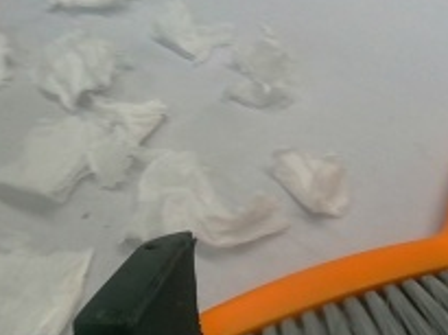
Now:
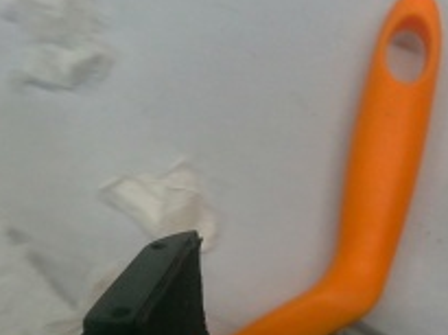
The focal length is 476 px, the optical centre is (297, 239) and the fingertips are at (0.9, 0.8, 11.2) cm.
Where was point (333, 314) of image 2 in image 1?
[443, 255]
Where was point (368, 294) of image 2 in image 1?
out of view
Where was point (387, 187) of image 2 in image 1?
out of view
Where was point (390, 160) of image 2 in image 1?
out of view
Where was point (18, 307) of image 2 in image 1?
[185, 205]
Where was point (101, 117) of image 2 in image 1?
[277, 125]
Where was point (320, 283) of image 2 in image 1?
[433, 237]
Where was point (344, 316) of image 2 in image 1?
out of view
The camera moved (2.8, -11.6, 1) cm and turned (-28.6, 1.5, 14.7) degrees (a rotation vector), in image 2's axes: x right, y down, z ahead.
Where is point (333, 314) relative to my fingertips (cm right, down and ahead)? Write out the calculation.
Match in image 1: (443, 255)
Lens distortion: small
Corrected for the turn = (443, 255) rotated by (28.6, -1.5, -14.7) degrees = (414, -40)
Disparity in y = -40 - 314 = -354 px
Pixels from centre = -40 - 239 = -279 px
Depth = (focal length × move down - pixels from centre × move ahead) / disparity = (476 × (-11.6) - (-279) × 1) / (-354) = (-5521.6 - (-279)) / (-354) = -5242.6 / (-354) = 14.8 cm
Right of the camera = (x - centre x) × depth / focal length = (333 - 297) × 14.8 / 476 = 1.1 cm
Down from the camera = (y - centre y) × depth / focal length = (314 - 239) × 14.8 / 476 = 2.3 cm
Offset = (right, down, depth) - fingertips = (1.1, 2.3, 14.8) - (0.9, 0.8, 11.2) = (0.2, 1.5, 3.6) cm
If I closed now, would that point be between the fingertips? no
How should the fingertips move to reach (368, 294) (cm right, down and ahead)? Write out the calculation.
Match in image 1: out of view, so can't triangulate
Estimated depth ≈ 15.1 cm
Right of the camera = (x - centre x) × depth / focal length = (368 - 297) × 15.1 / 476 = 2.3 cm
Down from the camera = (y - centre y) × depth / focal length = (294 - 239) × 15.1 / 476 = 1.7 cm
Offset = (right, down, depth) - fingertips = (2.3, 1.7, 15.1) - (0.9, 0.8, 11.2) = (1.4, 0.9, 3.9) cm
If I closed now, would that point be between the fingertips? no
